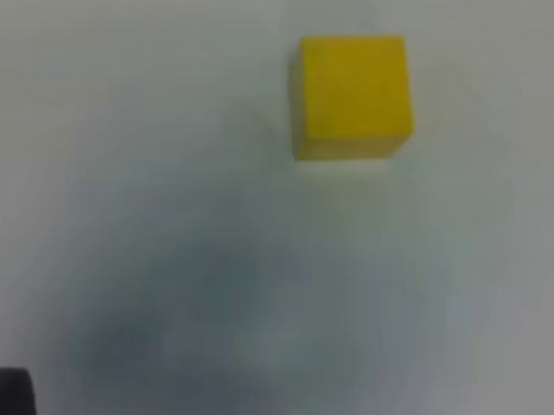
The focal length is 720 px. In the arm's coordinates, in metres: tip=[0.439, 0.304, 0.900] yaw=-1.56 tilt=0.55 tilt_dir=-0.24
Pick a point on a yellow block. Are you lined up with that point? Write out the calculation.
Yellow block: at (350, 94)
Where the gripper would land: (250, 347)
Gap right in the image ~ 0.032 m
Gap up in the image ~ 0.088 m
Image right, in the arm's axes = (cos(yaw), sin(yaw)) = (cos(-1.56), sin(-1.56)) = (0.011, -1.000)
Image up, in the arm's axes = (-sin(yaw), cos(yaw)) = (1.000, 0.011)
Move = gap right * image right + gap up * image up = 0.032 * (0.011, -1.000) + 0.088 * (1.000, 0.011) = (0.088, -0.031) m
New position = tip + move = (0.439, 0.304) + (0.088, -0.031) = (0.527, 0.273) m
Length of the move = sqrt(0.088**2 + (-0.031)**2) = 0.093 m
Lined up (within 0.02 m)? 0.093 >= 0.02, so no
